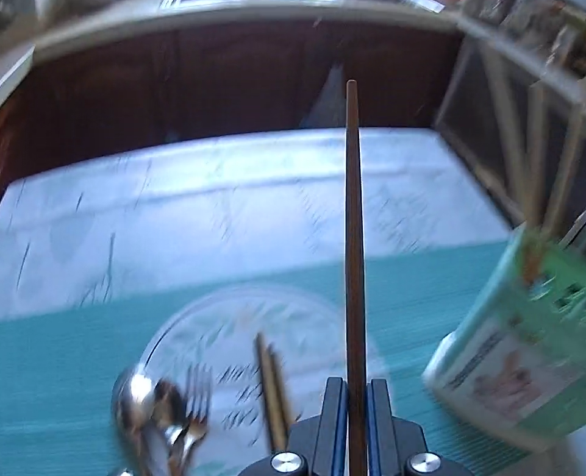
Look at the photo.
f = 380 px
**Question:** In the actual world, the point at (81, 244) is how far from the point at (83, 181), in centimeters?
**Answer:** 12 centimeters

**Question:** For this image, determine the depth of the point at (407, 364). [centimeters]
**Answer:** 27 centimeters

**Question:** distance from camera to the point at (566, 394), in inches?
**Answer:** 7 inches

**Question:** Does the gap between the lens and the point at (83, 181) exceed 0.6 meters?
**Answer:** nope

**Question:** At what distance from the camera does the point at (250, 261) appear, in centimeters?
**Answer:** 33 centimeters

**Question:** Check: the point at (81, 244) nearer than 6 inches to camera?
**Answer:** nope

